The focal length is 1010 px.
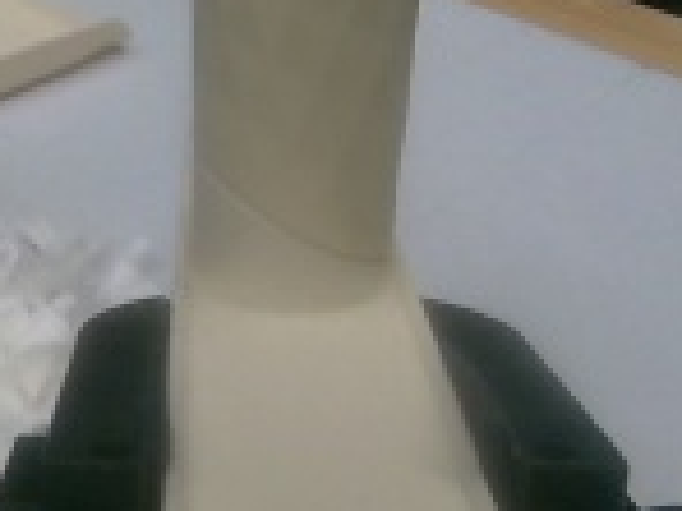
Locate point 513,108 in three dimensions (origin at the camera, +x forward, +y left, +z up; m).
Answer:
(0.433, -0.069, 0.060)

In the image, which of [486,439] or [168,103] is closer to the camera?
[486,439]

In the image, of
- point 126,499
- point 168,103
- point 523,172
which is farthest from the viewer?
point 168,103

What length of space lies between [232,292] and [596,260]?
268 mm

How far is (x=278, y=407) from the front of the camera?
0.296 feet

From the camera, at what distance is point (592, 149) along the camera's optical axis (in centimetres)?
41.0

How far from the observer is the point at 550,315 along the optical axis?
328 millimetres

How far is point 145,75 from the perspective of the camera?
440 mm

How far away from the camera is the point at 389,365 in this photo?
0.314 feet

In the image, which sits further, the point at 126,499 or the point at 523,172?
the point at 523,172

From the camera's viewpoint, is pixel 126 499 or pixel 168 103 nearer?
pixel 126 499

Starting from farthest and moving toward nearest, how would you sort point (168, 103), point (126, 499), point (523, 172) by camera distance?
point (168, 103)
point (523, 172)
point (126, 499)

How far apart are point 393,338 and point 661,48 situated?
1.480 feet

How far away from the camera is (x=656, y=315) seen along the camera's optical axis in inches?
13.09

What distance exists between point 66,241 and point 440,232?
13.0 cm

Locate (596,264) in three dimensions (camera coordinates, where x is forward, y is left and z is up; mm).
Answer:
(352, -84, -4)

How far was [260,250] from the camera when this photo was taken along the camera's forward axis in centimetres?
10.3

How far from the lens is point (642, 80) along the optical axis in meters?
0.457

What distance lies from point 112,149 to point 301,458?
324 mm

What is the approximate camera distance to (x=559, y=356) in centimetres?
31.4

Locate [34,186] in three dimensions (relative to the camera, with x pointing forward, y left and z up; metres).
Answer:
(0.368, 0.115, 0.026)

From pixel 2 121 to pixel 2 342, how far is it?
16.2 cm

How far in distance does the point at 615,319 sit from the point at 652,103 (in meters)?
0.144
